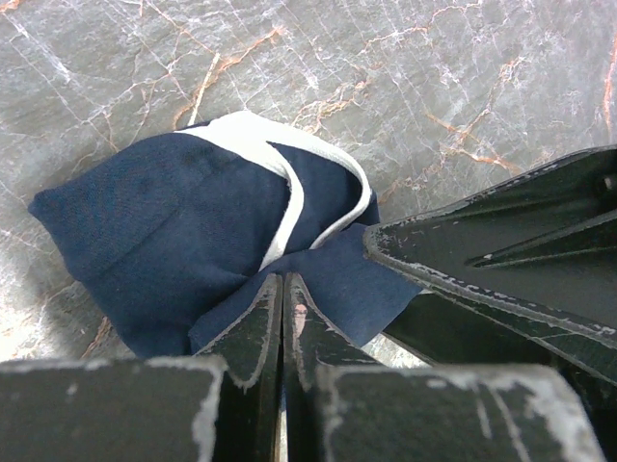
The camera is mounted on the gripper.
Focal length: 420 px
Input: Find the depth of the navy briefs @ (163, 232). Reply in plain English.
Output: Roughly 0.140 m from the viewpoint.
Input: Can you tell me whether the counter @ (452, 78) or the point at (309, 64) is closer to the camera? Reply in plain English.
Output: The point at (309, 64) is nearer.
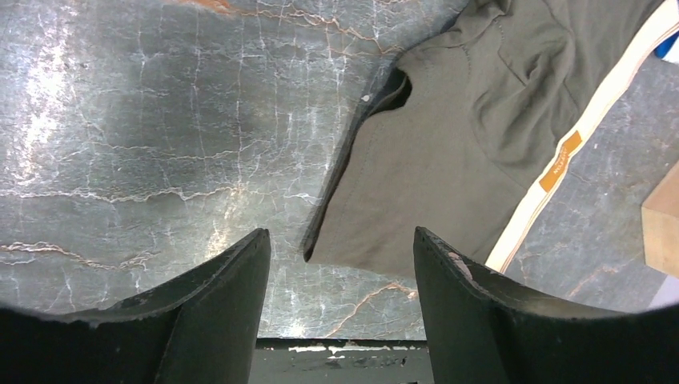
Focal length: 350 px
Input: Find the depth of the point at (488, 146). Reply in plain English.
Output: Roughly 0.256 m from the viewpoint.
Input: Can you tell me whether the point at (351, 280) or the point at (233, 230) is closer to the camera? Reply in plain English.
Output: The point at (233, 230) is nearer.
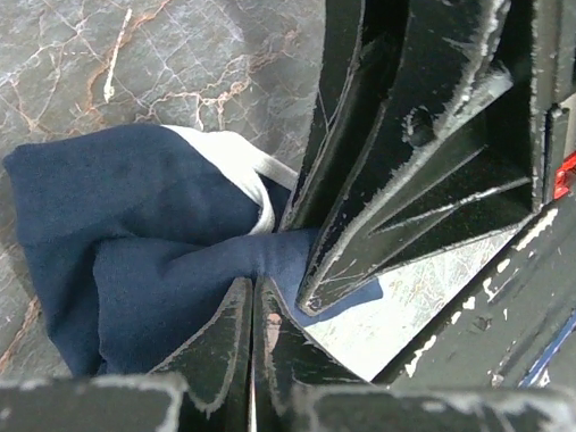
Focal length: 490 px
Input: Find the depth of the navy underwear @ (134, 226). Reply in plain English.
Output: Roughly 0.145 m from the viewpoint.
Input: Can you tell me whether the point at (445, 114) or the point at (566, 165) is closer to the camera? Reply in plain English.
Output: The point at (445, 114) is nearer.
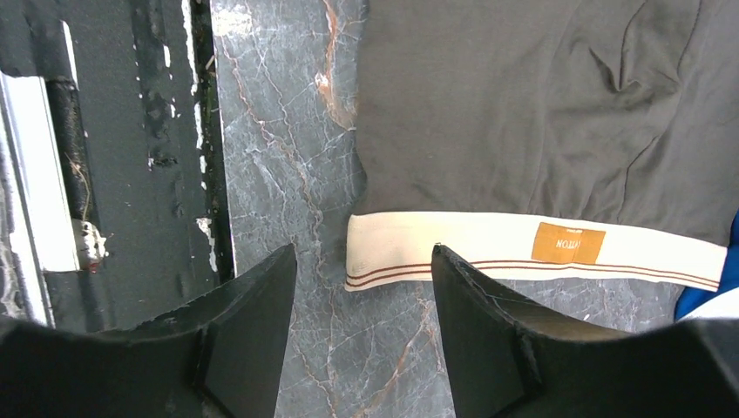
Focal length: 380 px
Input: Find the depth of the waistband @ (488, 248). Reply in plain English.
Output: Roughly 0.208 m from the viewpoint.
Input: Can you tell me whether the point at (257, 47) or the point at (585, 309) is closer to the camera? Reply in plain English.
Output: The point at (257, 47) is nearer.
